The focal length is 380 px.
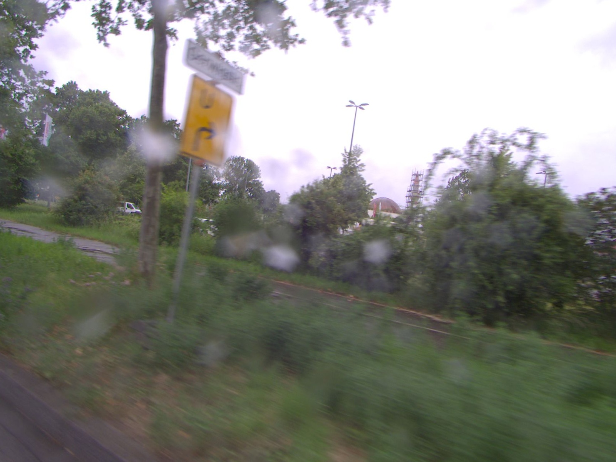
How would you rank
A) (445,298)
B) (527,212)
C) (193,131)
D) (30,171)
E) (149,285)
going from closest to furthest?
1. (193,131)
2. (149,285)
3. (527,212)
4. (445,298)
5. (30,171)

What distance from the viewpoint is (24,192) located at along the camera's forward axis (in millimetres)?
30566

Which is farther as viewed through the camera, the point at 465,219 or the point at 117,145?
the point at 117,145

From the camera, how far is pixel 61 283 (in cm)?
638

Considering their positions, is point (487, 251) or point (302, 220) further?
point (302, 220)

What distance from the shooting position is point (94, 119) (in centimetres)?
6610

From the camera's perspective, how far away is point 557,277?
737cm

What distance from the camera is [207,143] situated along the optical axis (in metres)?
3.79

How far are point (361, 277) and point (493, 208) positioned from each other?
4.65 meters

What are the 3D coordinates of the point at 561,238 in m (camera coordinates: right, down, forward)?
(5.02, 0.14, 7.28)

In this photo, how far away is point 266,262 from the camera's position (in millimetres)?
13311

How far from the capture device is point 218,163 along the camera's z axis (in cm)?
392

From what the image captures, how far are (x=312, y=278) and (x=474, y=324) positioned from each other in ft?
16.0

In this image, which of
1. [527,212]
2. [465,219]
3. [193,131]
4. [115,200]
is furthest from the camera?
[115,200]

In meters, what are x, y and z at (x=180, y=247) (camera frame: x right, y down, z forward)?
(-5.29, 0.68, 16.10)

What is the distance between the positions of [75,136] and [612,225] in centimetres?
7655

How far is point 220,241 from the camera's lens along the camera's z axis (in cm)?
1581

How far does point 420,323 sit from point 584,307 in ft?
15.6

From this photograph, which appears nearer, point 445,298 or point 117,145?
point 445,298

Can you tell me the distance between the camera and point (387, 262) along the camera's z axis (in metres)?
10.7

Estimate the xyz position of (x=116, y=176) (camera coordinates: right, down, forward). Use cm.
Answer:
(-1586, -436, 3243)

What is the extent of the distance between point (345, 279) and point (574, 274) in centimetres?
605

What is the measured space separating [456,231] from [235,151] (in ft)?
20.4
